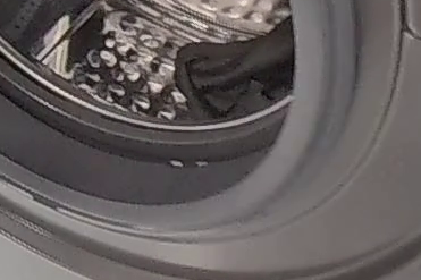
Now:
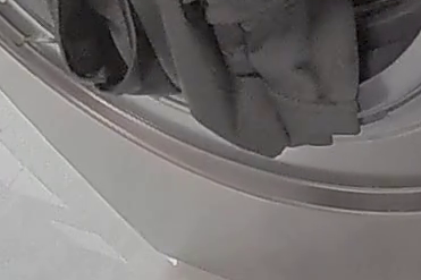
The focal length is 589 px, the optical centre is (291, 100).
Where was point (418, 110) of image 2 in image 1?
[290, 205]
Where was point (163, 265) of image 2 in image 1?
out of view
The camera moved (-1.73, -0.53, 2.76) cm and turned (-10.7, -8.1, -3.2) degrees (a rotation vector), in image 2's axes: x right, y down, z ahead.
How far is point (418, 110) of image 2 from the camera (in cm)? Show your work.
Same point in image 1: (290, 205)
Lens distortion: small
With the camera's turn undone = (290, 205) rotated by (10.7, 8.1, 3.2) degrees = (371, 96)
Disparity in x = 371 - 418 = -47 px
Pixels from centre = 371 - 291 = 80 px
Depth = (focal length * move right - pixels from centre * move ahead) / disparity = (589 * (-1.73) - 80 * 2.76) / (-47) = (-1018.97 - 220.8) / (-47) = -1239.77 / (-47) = 26.4 cm
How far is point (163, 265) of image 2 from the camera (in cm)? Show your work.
Same point in image 1: out of view, so can't triangulate
Depth by eye ~ 65.8 cm
